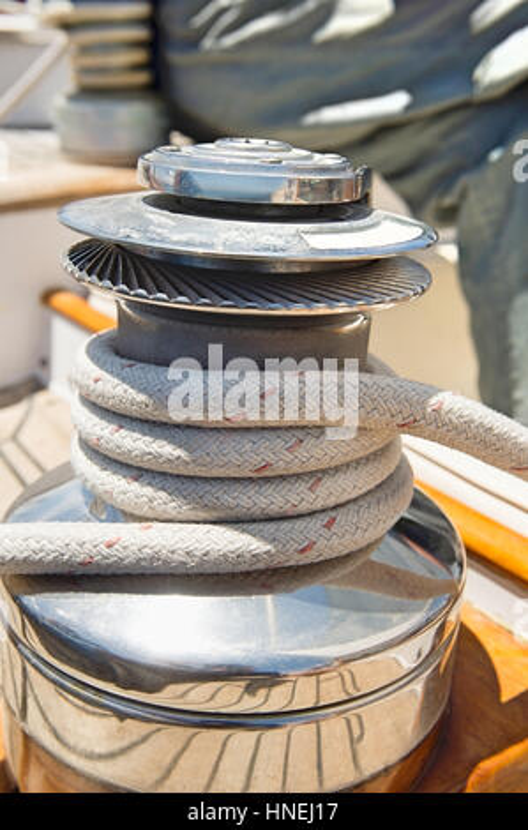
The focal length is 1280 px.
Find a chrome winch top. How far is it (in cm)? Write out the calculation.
Position in the image: (249, 233)
Endpoints: (62, 219), (433, 241)
Span in the image = √((433 - 62)² + (241 - 219)²) = 372 px
Physical span ≈ 12.1 cm
Distance = focal length × physical span / span in the image = 1280 × 12.1 / 372 = 41.6 cm
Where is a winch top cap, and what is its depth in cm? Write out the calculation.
Position in the image: (253, 173)
Endpoints: (138, 166), (369, 181)
Span in the image = √((369 - 138)² + (181 - 166)²) = 231 px
Physical span ≈ 7.5 cm
Distance = focal length × physical span / span in the image = 1280 × 7.5 / 231 = 41.6 cm
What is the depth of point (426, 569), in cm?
46.6
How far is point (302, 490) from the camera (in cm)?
43.5
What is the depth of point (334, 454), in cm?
43.4
